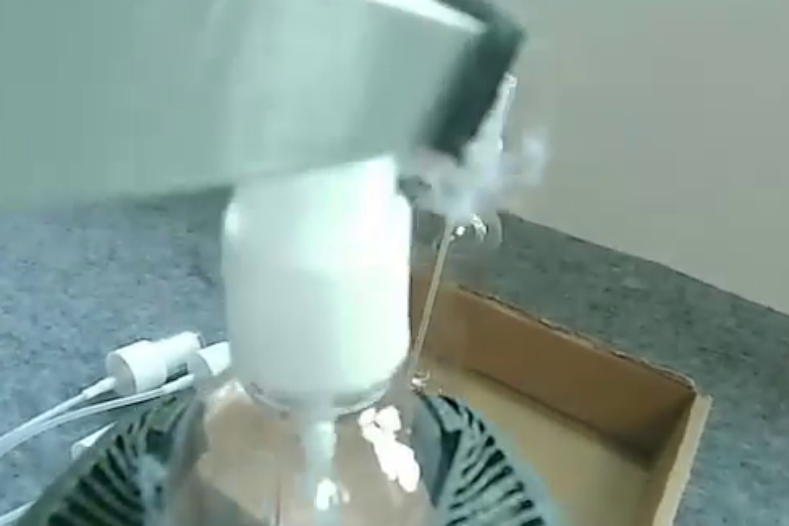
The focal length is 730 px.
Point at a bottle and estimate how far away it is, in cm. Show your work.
Pixel: (299, 517)
Edges: (193, 406), (426, 406)
Size in pixels = 426 - 193 = 233 px
True size ≈ 3.3 cm
Distance from the camera = focal length * true size / size in pixels = 730 * 3.3 / 233 = 10.3 cm
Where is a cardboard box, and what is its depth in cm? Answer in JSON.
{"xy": [608, 426], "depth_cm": 31.6}
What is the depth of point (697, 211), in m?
0.423
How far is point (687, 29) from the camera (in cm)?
39.0
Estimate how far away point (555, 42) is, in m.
0.431
